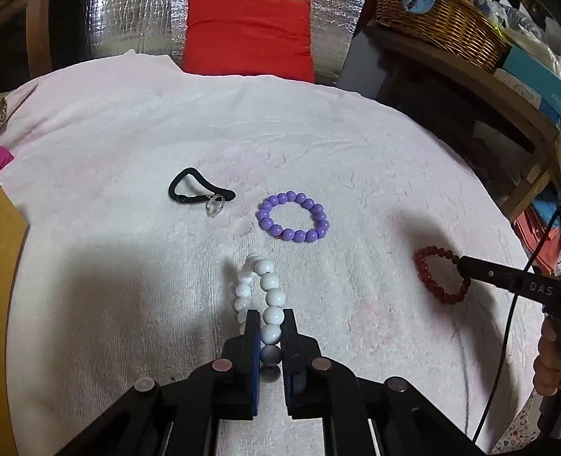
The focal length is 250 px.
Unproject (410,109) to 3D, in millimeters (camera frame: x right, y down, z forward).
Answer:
(566, -527, 887)

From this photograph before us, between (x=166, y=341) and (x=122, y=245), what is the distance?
85 mm

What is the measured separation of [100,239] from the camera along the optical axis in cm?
16.1

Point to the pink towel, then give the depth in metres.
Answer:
(124, 157), 0.230 metres

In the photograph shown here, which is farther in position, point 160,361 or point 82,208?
point 82,208

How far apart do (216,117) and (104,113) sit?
0.223 meters

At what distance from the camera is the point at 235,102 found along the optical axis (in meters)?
0.371

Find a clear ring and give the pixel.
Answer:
(214, 206)

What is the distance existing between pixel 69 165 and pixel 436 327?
42.2cm

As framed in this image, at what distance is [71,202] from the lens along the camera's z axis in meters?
0.178

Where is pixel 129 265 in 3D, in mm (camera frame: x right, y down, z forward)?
(-108, 25, 153)

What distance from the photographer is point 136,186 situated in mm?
204

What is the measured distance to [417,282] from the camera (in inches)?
7.61

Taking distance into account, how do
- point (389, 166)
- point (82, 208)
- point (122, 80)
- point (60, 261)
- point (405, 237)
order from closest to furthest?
point (60, 261) → point (82, 208) → point (405, 237) → point (389, 166) → point (122, 80)

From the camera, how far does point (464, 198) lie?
34.6 cm

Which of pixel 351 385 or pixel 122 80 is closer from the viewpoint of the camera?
pixel 351 385

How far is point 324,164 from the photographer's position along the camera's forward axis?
0.276 meters

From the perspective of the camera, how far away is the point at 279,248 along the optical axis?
18.7 centimetres

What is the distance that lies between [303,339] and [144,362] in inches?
3.84
